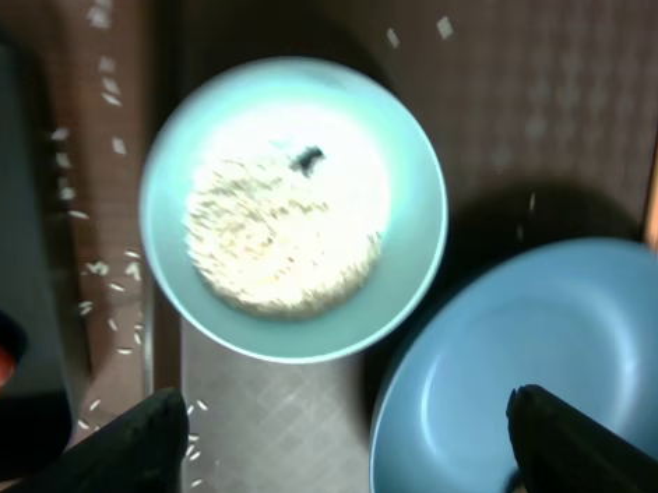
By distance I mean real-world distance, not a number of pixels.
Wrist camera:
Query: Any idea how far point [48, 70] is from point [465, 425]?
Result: approx 28cm
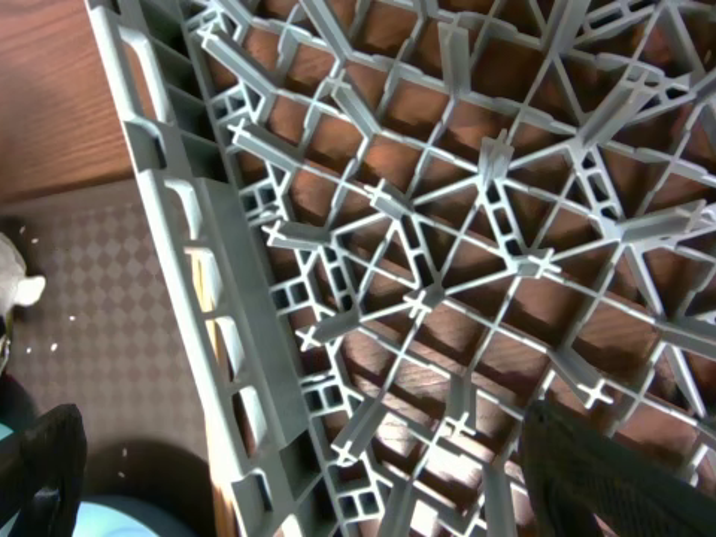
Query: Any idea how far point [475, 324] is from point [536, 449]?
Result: approx 20cm
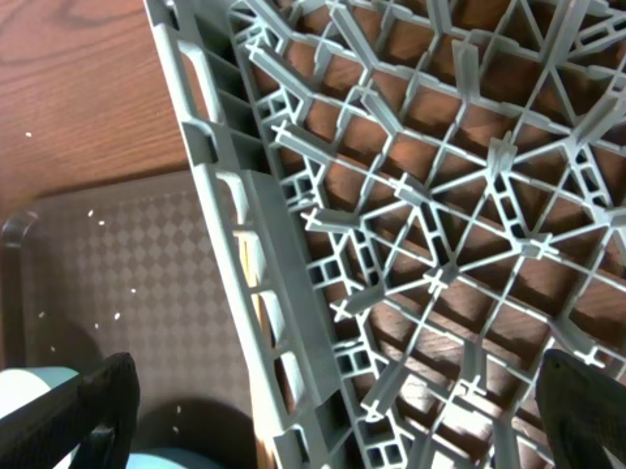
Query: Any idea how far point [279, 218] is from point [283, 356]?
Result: approx 10cm
